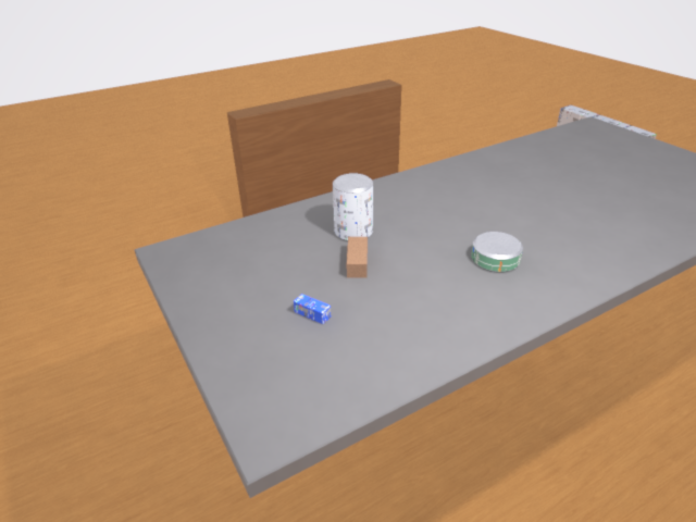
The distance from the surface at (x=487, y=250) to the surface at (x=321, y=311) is 31.4 centimetres.
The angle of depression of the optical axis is 35 degrees.
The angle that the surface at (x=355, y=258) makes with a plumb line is 89 degrees.
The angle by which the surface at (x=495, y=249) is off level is 1 degree.
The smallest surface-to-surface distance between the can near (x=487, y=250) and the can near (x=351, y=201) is 19.2 centimetres.
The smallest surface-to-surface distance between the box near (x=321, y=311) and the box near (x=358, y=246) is 9.9 centimetres.
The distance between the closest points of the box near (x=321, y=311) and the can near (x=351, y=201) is 19.8 centimetres.
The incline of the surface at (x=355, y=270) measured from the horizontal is 89 degrees.
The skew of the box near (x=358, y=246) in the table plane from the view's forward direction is 3 degrees.
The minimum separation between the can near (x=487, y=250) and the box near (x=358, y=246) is 18.6 centimetres.
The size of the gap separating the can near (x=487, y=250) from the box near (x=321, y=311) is 28.3 centimetres.
